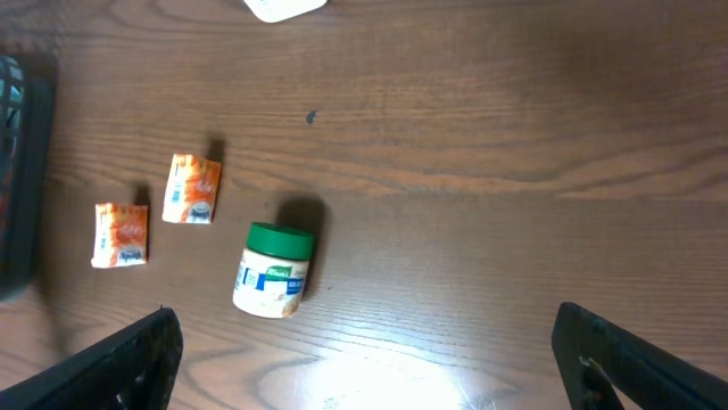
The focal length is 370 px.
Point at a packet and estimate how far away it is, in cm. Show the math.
Location: (193, 181)
Edges: (185, 222), (198, 158)
Span in the image = sqrt((198 - 185)^2 + (222 - 158)^2) = 65 px
Real span: about 7.3 cm
Depth = focal length * real span / span in the image = 370 * 7.3 / 65 = 41.6 cm
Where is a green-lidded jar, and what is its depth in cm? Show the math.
Location: (279, 245)
Edges: (240, 263), (304, 279)
Span in the image = sqrt((304 - 240)^2 + (279 - 263)^2) = 66 px
Real span: about 6.3 cm
Depth = focal length * real span / span in the image = 370 * 6.3 / 66 = 35.3 cm
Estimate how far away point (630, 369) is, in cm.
6.8
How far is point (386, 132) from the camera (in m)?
0.392
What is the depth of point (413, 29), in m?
0.392
